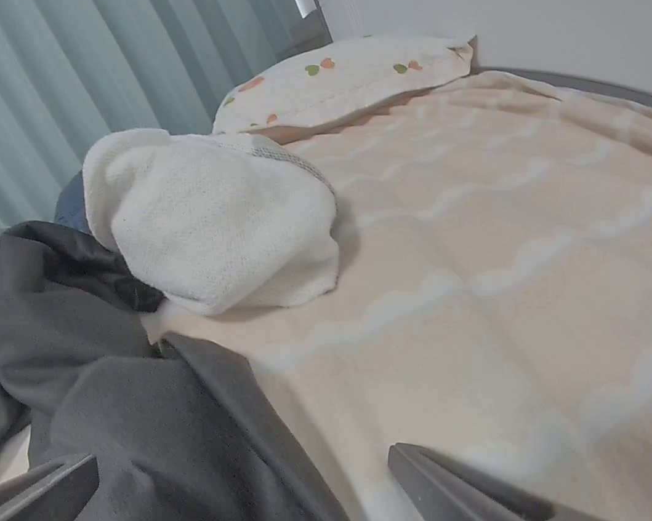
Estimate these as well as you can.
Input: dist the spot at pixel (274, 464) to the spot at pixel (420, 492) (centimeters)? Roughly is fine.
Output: 4 centimeters
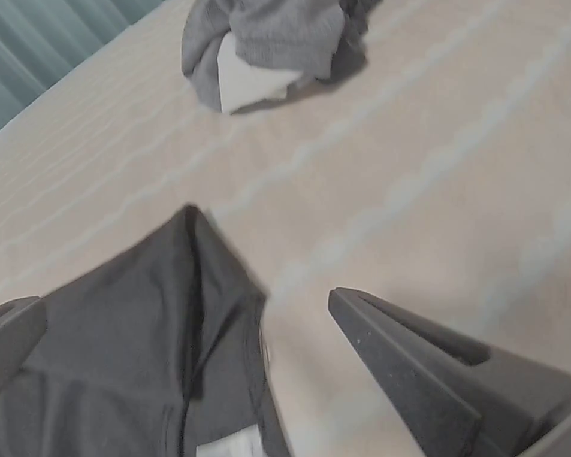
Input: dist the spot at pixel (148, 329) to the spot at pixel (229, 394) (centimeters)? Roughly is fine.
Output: 6 centimeters
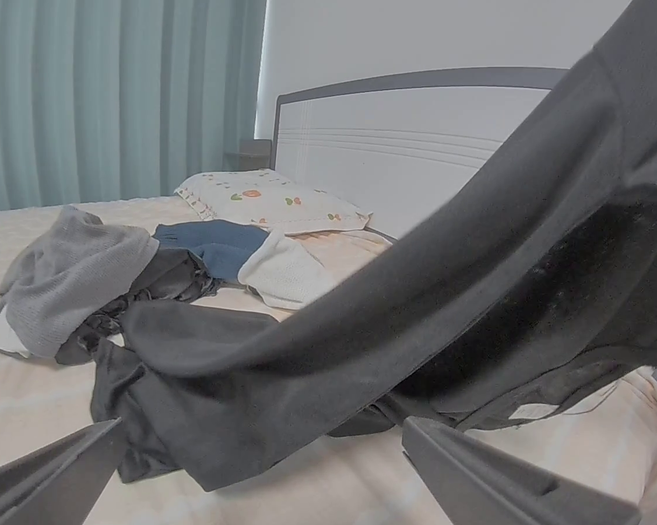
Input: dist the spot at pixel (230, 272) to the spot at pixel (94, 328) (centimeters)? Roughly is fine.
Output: 22 centimeters
